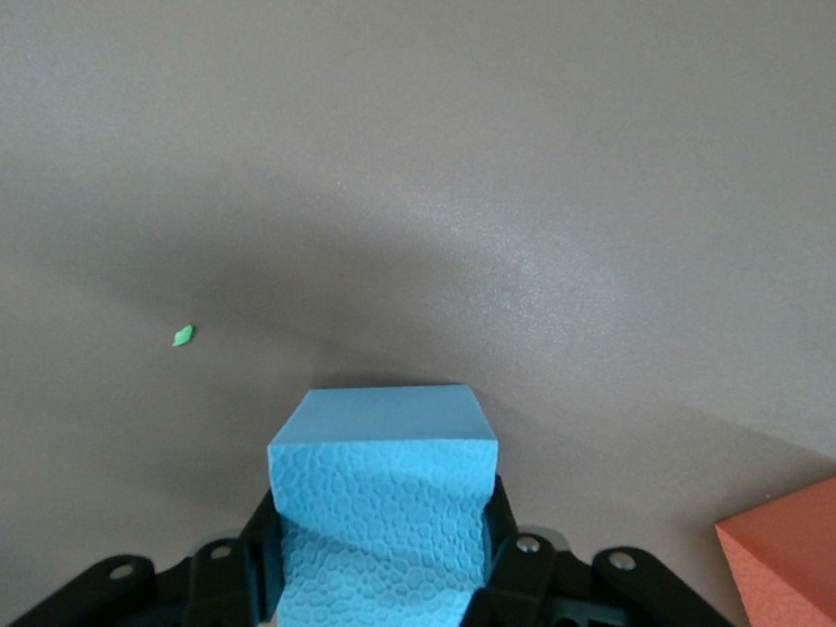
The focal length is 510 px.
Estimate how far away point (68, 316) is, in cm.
17.8
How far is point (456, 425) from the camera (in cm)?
14.2
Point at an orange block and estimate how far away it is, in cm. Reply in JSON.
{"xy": [779, 545], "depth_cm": 17.3}
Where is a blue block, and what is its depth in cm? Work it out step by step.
Position in the image: (382, 470)
Edges: (276, 506), (483, 506)
Size in pixels = 483 - 276 = 207 px
Actual size ~ 5.5 cm
Distance = focal length * actual size / size in pixels = 510 * 5.5 / 207 = 13.6 cm
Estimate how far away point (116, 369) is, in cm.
18.1
